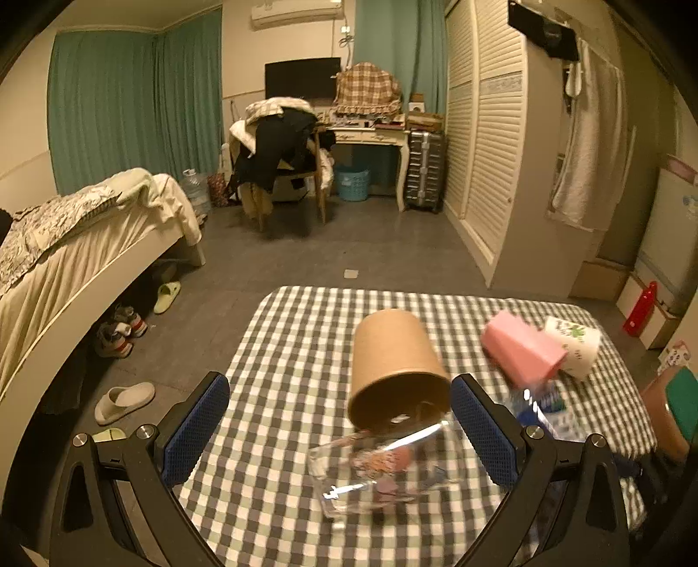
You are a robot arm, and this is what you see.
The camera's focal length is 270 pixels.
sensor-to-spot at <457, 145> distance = 175.9 cm
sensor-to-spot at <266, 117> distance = 119.0 cm
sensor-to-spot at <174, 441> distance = 6.1 cm
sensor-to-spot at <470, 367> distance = 26.8 cm
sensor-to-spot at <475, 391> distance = 8.9 cm
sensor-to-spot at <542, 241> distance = 103.1 cm
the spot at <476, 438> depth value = 7.9 cm
